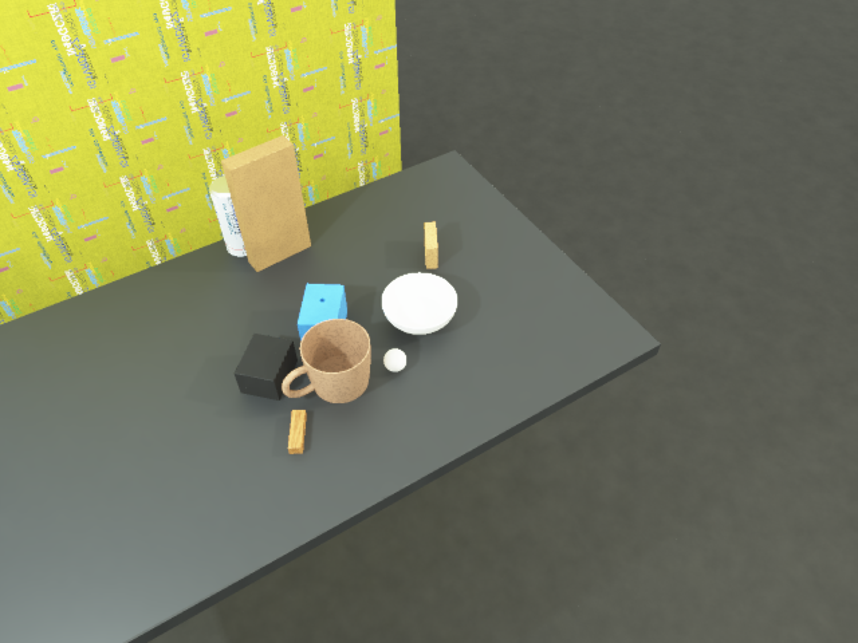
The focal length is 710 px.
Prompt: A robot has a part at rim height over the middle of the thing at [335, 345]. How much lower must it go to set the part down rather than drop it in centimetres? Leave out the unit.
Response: 7

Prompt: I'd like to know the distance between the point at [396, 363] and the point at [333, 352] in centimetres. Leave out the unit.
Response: 10

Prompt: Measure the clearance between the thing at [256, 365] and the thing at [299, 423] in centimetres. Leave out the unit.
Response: 3

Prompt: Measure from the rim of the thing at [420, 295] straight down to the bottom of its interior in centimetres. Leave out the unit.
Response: 3

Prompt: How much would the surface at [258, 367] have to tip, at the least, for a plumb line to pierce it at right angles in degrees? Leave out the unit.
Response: 0

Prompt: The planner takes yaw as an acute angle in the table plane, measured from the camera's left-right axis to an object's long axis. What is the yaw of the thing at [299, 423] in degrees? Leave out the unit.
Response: 88

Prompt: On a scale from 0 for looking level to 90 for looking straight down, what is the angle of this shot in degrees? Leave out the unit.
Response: 50

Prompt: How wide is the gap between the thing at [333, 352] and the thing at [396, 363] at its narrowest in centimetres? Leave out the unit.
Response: 2

